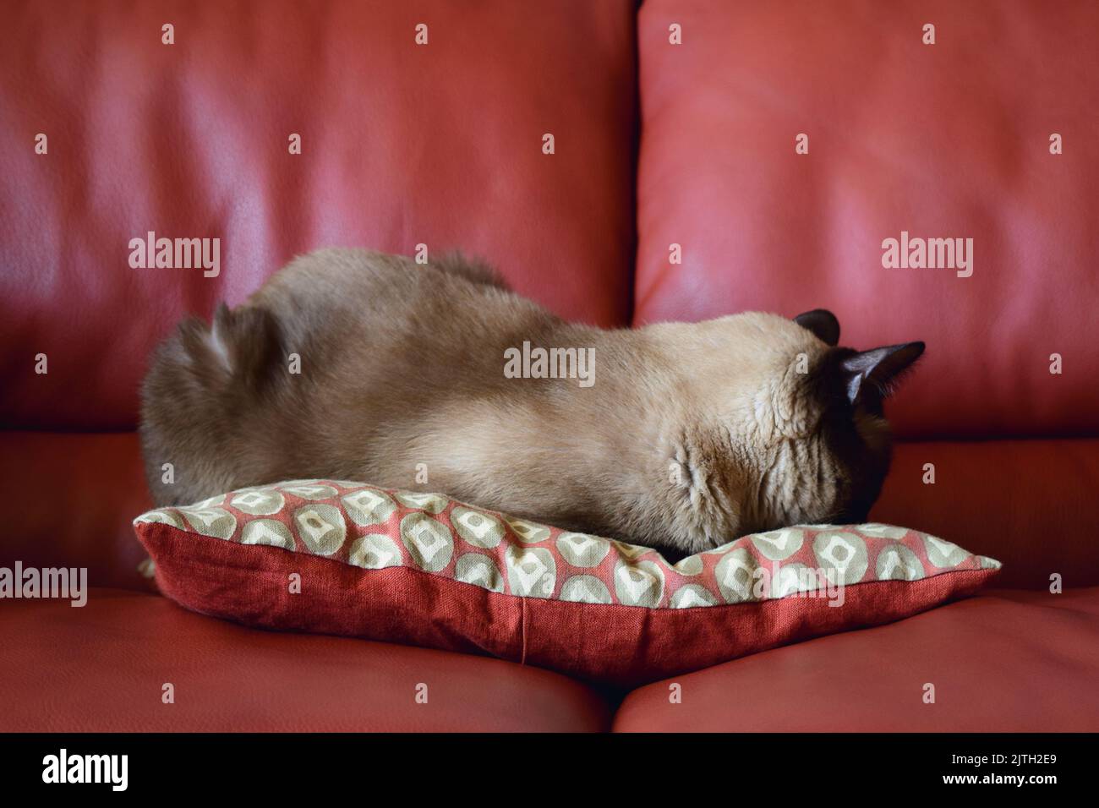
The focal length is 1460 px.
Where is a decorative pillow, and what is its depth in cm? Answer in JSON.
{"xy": [537, 580], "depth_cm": 71.3}
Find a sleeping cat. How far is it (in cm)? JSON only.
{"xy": [504, 431], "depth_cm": 78.5}
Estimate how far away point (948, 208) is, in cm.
100.6
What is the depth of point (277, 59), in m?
1.005
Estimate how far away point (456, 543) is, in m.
0.718
